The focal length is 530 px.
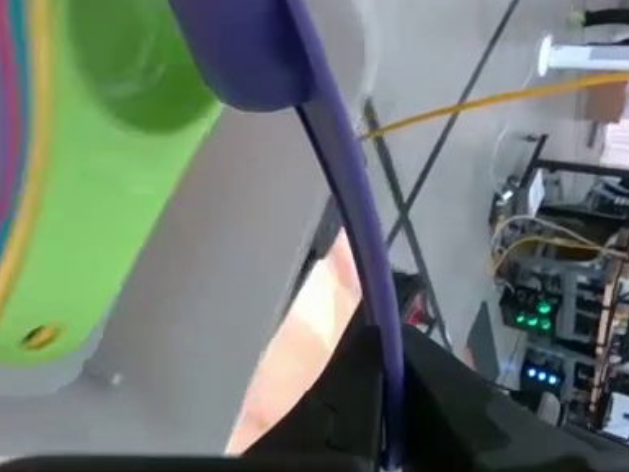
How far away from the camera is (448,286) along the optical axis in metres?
3.17

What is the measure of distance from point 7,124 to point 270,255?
0.11 m

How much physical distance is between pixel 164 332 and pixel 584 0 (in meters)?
5.17

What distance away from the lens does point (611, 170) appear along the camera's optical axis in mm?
3712

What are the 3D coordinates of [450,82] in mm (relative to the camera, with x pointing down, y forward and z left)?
(-746, 2578, -664)

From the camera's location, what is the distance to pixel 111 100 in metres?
0.14

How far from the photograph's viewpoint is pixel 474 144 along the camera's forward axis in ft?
10.04

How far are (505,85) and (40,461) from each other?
355.8 centimetres

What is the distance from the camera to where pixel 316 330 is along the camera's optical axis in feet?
1.28

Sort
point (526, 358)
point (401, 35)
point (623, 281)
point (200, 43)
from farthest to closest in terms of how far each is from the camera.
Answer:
point (526, 358) → point (623, 281) → point (401, 35) → point (200, 43)

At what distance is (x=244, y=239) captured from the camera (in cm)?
21.1

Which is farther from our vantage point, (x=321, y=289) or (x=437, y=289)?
(x=437, y=289)

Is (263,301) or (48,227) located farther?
(263,301)

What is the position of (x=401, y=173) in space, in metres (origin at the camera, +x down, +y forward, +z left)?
(-0.273, 2.349, -0.387)

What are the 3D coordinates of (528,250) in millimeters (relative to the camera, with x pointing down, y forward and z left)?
(119, 4136, -1703)

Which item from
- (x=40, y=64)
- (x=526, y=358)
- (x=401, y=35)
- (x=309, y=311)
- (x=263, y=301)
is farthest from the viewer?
(x=526, y=358)

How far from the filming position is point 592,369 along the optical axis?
469.7 centimetres

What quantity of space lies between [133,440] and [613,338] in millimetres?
4883

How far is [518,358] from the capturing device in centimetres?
497.9

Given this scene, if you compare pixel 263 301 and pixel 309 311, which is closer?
pixel 263 301

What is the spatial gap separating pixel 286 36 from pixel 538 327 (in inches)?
187.49

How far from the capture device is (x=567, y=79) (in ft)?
14.80

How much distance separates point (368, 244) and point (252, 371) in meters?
0.14
